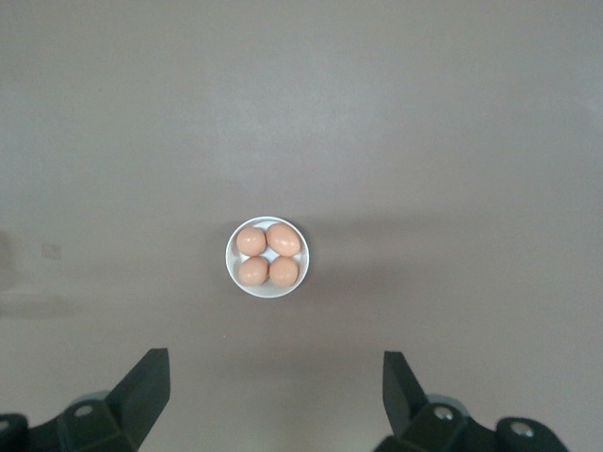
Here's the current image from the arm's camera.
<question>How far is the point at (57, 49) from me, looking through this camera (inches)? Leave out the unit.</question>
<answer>21</answer>
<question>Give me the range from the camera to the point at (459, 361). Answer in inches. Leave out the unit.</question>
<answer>24</answer>
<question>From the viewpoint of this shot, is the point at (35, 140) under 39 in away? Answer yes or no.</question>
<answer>yes</answer>
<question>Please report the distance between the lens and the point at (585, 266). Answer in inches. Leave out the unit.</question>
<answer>22</answer>
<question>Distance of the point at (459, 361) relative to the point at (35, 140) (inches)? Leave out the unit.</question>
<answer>30</answer>
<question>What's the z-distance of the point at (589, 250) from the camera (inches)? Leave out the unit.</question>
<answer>22</answer>
